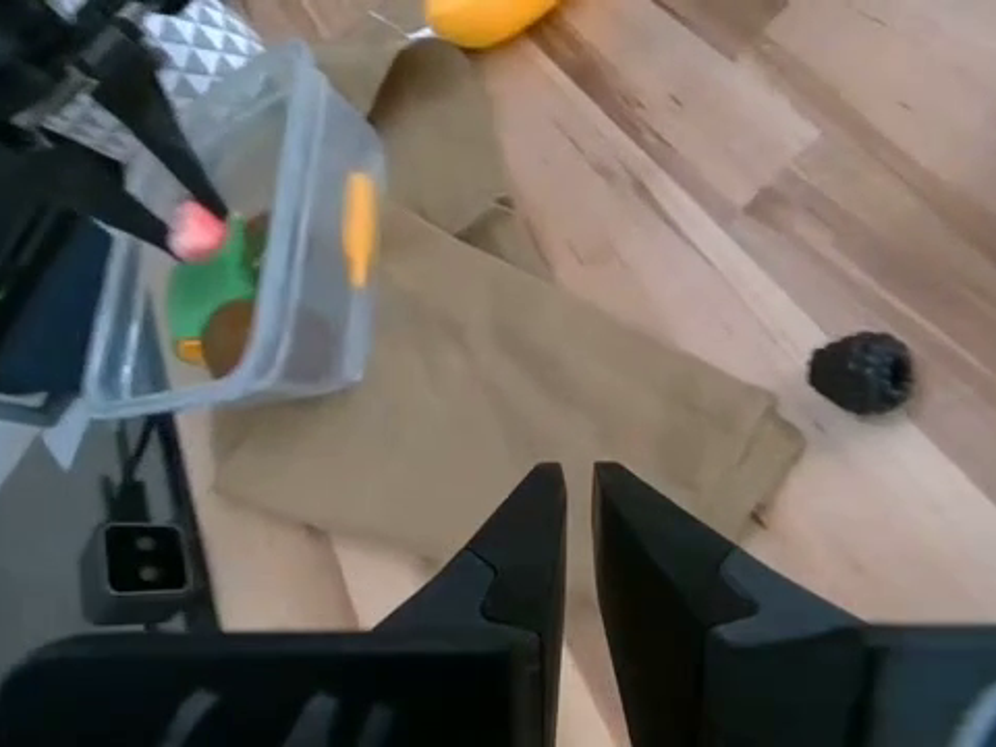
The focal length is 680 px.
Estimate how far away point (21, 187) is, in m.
0.282
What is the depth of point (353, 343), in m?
0.322
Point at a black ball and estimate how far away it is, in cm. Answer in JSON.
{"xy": [862, 370], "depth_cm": 17.9}
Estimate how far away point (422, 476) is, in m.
0.283
